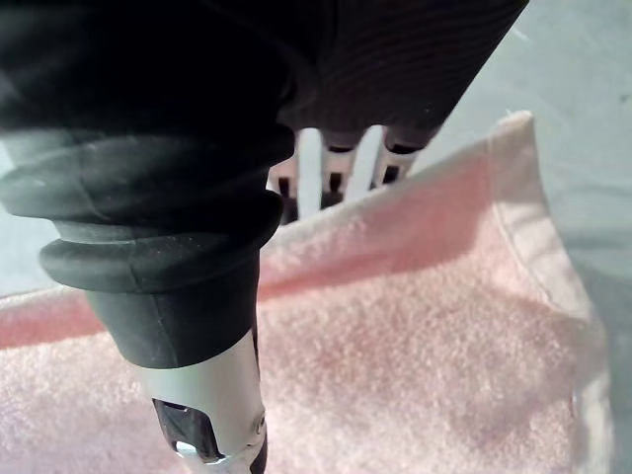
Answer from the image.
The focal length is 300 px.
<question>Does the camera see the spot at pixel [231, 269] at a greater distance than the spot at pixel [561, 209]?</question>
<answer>no</answer>
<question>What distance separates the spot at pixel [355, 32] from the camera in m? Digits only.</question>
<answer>0.059</answer>
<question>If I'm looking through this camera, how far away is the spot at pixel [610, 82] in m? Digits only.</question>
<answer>0.272</answer>
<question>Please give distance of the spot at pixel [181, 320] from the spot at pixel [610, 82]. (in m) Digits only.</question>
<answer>0.411</answer>
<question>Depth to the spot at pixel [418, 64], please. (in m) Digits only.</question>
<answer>0.074</answer>
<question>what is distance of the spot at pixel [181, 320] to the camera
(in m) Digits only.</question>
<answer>0.061</answer>
